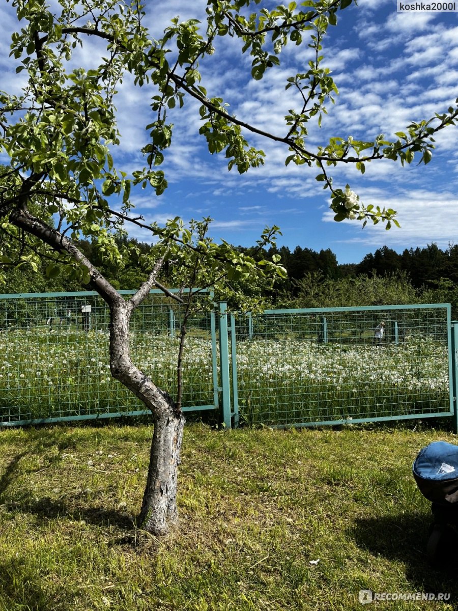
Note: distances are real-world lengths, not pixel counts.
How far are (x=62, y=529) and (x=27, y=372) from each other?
2.95 m

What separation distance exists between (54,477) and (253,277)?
8.87 feet

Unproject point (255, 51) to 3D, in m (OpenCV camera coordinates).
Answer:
(0.13, -1.19, 2.02)

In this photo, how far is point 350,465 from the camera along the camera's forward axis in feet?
14.0

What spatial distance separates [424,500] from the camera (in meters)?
3.43

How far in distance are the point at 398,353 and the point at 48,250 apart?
463cm

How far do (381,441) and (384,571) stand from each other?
9.02 feet

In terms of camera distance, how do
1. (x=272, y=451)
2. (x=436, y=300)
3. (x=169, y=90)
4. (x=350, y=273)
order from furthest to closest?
1. (x=350, y=273)
2. (x=436, y=300)
3. (x=272, y=451)
4. (x=169, y=90)

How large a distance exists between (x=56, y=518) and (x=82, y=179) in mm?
2797

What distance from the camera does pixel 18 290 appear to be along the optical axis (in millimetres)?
17109

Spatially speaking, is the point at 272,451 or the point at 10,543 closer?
the point at 10,543

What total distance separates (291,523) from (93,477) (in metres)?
1.85

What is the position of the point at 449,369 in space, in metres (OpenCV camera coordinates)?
(2.95, 0.86, 5.75)

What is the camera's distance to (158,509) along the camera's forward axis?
9.54ft

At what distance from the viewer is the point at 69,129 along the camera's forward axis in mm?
1508

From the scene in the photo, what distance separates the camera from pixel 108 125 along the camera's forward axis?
5.90ft

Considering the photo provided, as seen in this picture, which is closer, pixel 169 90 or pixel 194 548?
pixel 169 90

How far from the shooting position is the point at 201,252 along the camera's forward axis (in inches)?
111

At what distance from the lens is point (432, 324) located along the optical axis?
19.4 ft

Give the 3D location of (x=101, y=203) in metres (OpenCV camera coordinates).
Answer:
(-0.66, -0.53, 2.21)

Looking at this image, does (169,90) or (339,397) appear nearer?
(169,90)

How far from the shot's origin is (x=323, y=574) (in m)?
2.56

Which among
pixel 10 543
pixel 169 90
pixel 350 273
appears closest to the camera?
pixel 169 90
